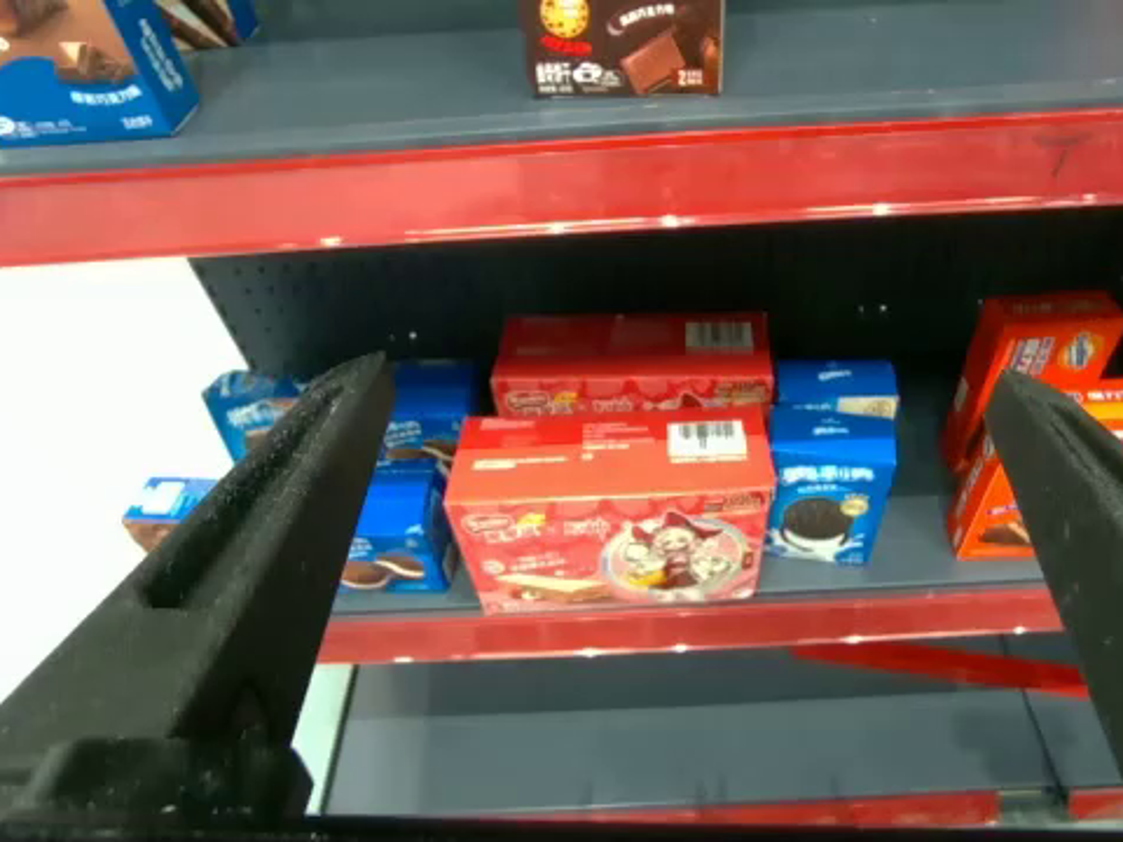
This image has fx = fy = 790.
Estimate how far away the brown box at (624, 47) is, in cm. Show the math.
Real span ~ 8.6 cm
Opposite edges: (527, 47), (721, 47)
Apparent span = 721 - 527 = 194 px
Depth = focal length * real span / apparent span = 790 * 8.6 / 194 = 35.0 cm
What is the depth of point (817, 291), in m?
0.761
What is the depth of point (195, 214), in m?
0.362
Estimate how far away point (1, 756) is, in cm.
6.6
